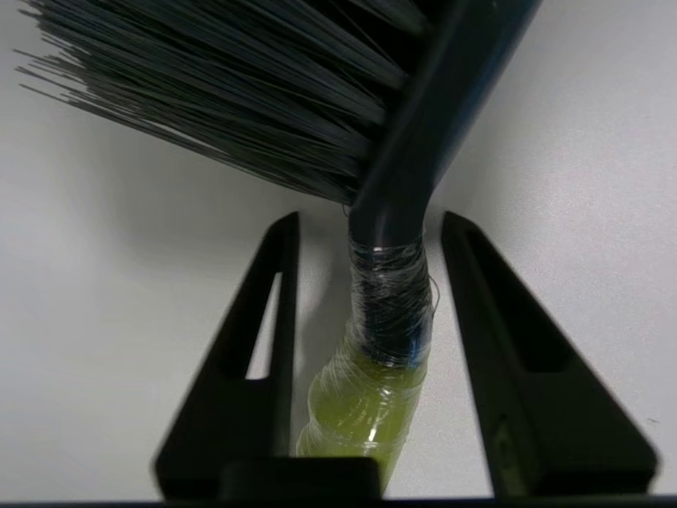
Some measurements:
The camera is 4.7 in above the table.
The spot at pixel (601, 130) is 0.0 in above the table.
